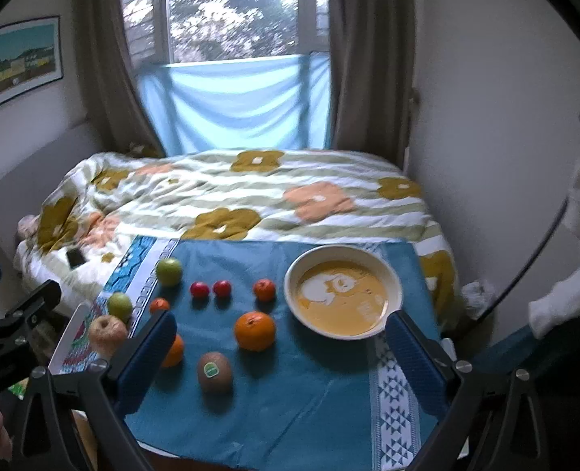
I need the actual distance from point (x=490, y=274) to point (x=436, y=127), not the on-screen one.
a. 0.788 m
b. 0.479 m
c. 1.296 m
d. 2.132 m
a.
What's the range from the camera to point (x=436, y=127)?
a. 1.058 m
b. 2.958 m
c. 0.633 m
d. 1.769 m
a.
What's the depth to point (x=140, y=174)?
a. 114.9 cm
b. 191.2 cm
a.
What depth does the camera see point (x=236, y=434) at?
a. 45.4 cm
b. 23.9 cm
b.
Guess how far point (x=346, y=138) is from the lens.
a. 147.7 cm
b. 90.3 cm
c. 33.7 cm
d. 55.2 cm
a.
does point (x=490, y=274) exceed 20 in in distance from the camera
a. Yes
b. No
a.
